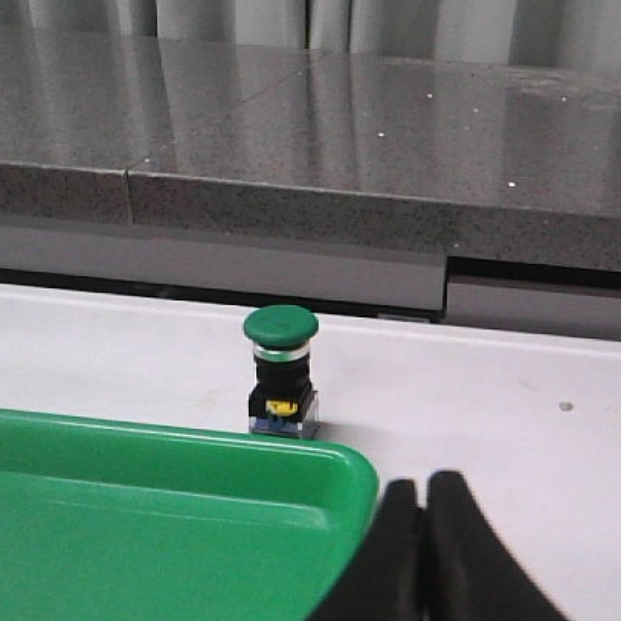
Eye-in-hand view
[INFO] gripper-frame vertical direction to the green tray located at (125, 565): down
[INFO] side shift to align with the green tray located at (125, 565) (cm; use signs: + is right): -13
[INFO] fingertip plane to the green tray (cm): 18
